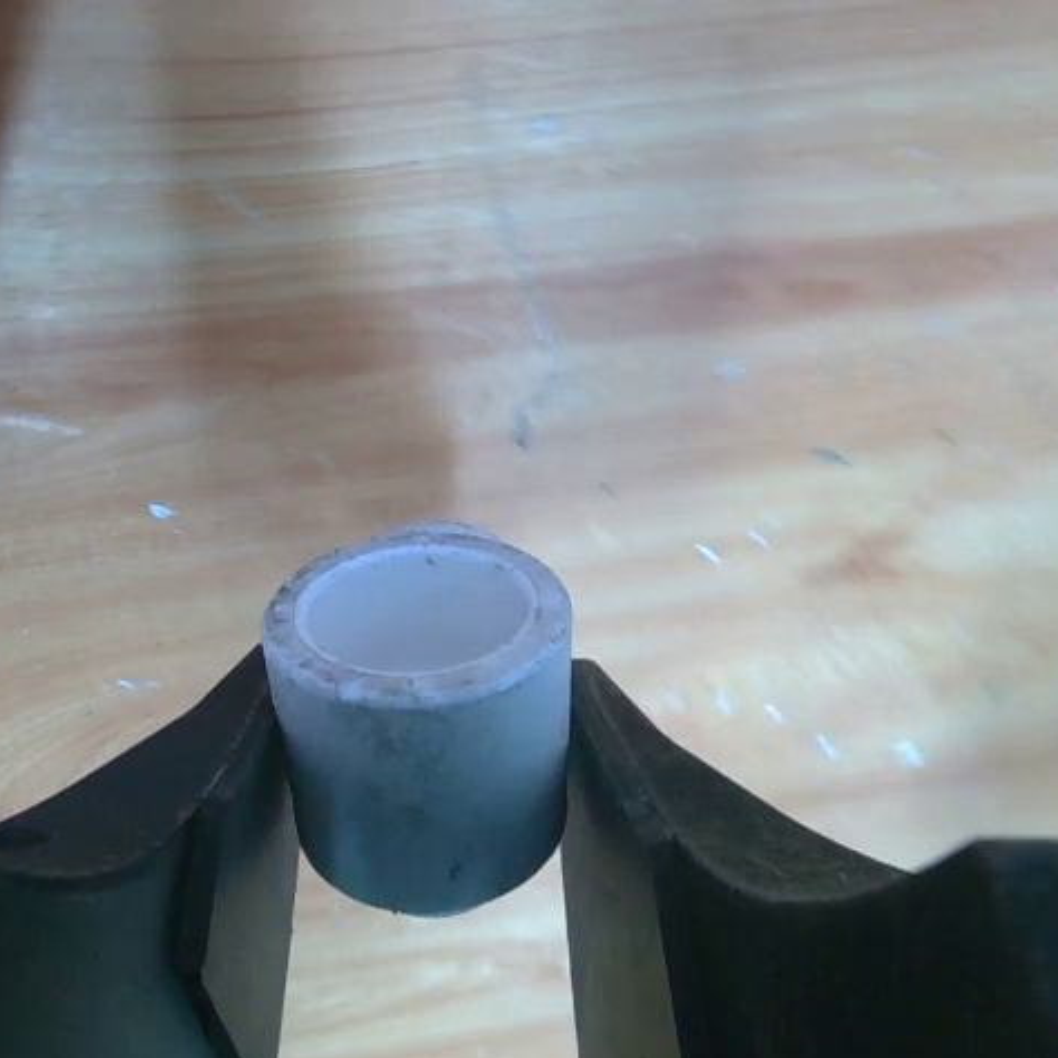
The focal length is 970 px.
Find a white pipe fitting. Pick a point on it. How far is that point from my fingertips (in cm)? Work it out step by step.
Where the fingertips would meet: pixel (436, 665), depth ~ 14.9 cm
White pipe fitting: pixel (425, 713), depth ~ 9.6 cm
Forward = object depth - fingertip depth = 9.6 - 14.9 = -5.3 cm
Right of the fingertips ~ -0.1 cm
Down from the fingertips ~ -0.2 cm
Distance = sqrt(forward**2 + right**2 + down**2) = sqrt((-5.3)**2 + (-0.1)**2 + (-0.2)**2) = 5.3 cm
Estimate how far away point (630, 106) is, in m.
0.143
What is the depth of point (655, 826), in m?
0.079
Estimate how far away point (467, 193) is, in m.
0.145
